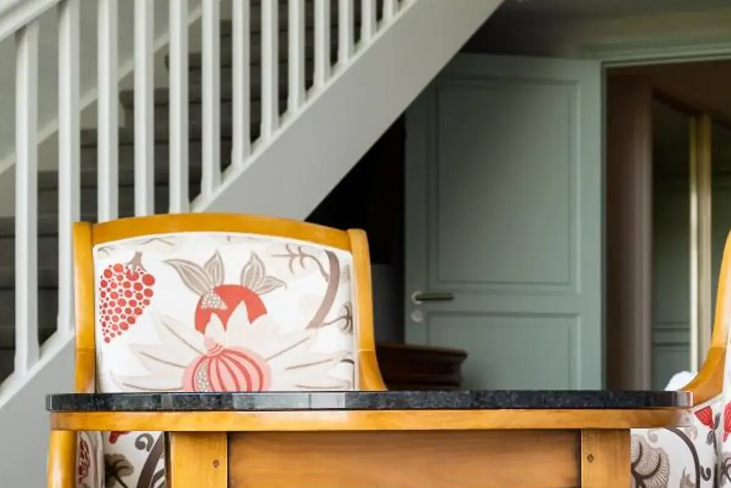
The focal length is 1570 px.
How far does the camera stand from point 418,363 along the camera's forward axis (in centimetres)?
581

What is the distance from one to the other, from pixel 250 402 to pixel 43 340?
256 centimetres

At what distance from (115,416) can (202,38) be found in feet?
8.79

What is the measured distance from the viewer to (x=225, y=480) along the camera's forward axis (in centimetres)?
180

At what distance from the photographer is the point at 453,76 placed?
20.9ft

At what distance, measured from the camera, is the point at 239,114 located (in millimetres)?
4310

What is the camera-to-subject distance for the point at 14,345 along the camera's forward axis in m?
4.15

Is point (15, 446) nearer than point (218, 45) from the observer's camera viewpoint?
Yes

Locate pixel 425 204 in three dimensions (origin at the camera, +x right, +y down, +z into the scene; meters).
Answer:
(0.25, -0.16, 6.53)

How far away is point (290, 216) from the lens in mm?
4592

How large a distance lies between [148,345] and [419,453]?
3.01 ft

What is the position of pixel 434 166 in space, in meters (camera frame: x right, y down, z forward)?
(0.28, -0.32, 6.52)

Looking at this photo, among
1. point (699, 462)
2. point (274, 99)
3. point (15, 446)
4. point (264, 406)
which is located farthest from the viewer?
point (274, 99)

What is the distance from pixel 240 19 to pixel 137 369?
6.15 ft

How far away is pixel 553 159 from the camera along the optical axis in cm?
639

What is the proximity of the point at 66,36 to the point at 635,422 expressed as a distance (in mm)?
2302

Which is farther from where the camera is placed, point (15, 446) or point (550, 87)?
point (550, 87)

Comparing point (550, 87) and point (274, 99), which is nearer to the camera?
point (274, 99)

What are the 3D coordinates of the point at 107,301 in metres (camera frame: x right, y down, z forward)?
(-0.42, 0.10, 2.66)

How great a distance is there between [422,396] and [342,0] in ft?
10.4

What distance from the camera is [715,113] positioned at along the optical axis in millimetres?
9399

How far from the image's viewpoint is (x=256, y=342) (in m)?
2.71

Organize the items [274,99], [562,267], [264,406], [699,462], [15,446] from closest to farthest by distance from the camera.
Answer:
[264,406] < [699,462] < [15,446] < [274,99] < [562,267]
